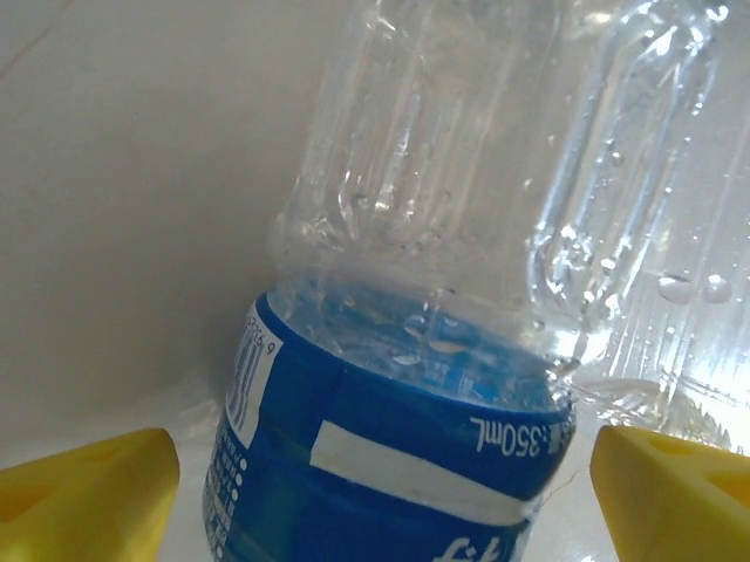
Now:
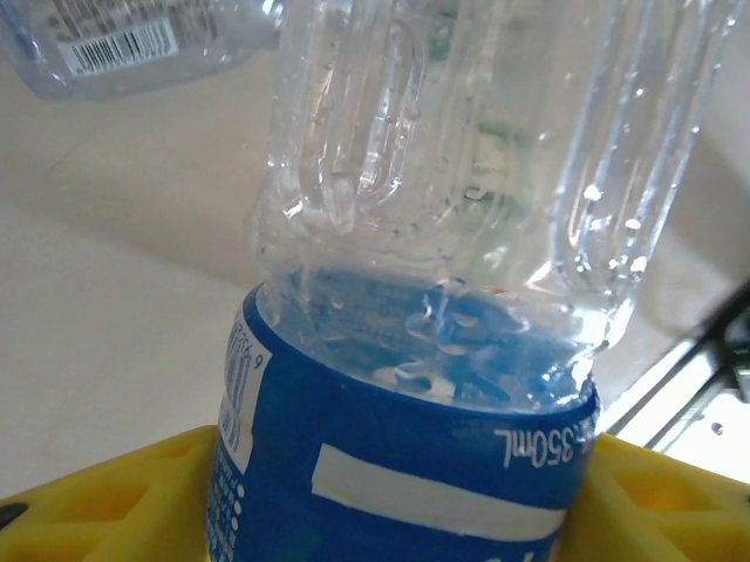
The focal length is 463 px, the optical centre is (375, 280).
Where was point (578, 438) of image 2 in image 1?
on the gripper
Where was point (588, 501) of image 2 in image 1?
on the gripper
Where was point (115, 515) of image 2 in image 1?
on the gripper
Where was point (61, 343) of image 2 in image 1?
[29, 396]
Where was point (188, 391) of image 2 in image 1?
hidden
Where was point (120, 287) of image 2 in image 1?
[124, 306]
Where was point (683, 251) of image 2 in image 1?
out of view
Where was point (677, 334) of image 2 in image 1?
out of view
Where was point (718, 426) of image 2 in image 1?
out of view
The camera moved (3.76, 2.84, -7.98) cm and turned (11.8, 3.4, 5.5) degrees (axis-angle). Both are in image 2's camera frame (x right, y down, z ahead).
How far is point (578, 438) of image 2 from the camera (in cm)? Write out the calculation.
Same point in image 1: it moves with the camera, so can't triangulate
Depth: about 6.4 cm
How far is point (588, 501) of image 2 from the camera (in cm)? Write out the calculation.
Same point in image 1: it moves with the camera, so can't triangulate
Depth: about 6.6 cm
